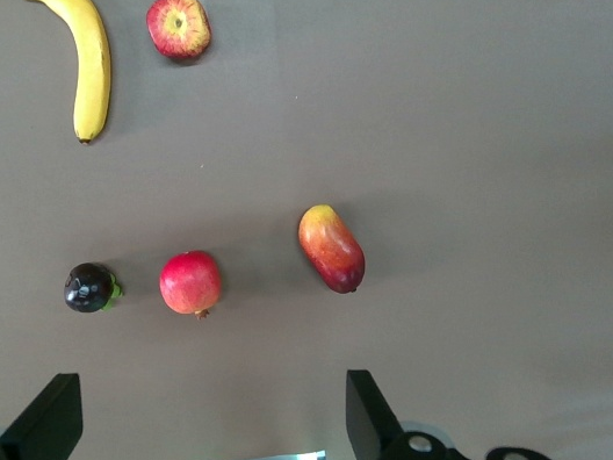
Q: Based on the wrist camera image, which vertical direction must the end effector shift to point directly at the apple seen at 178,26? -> Up.
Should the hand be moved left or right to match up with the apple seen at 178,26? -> Left.
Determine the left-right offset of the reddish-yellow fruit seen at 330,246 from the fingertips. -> Right by 11.5 cm.
